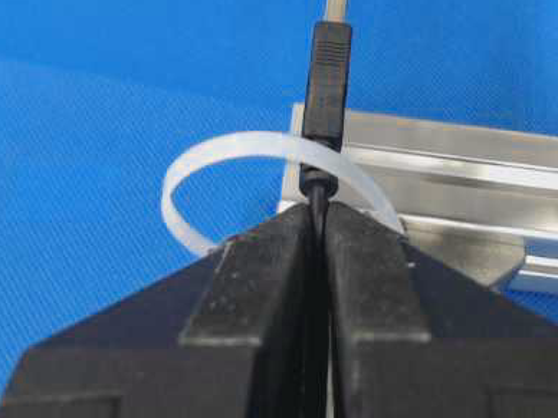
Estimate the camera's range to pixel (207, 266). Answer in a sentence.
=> It's 12.0 centimeters away.
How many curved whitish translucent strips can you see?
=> Just one
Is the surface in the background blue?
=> Yes, the background surface is blue.
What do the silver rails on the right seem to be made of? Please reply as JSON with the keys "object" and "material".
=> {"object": "silver rails", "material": "metal"}
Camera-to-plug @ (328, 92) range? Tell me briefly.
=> Close to 14.8 centimeters.
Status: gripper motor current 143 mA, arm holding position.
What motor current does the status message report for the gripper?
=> The gripper motor current is reported as 143 mA.
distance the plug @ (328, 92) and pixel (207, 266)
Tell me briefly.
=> Around 4.1 centimeters, point to point.
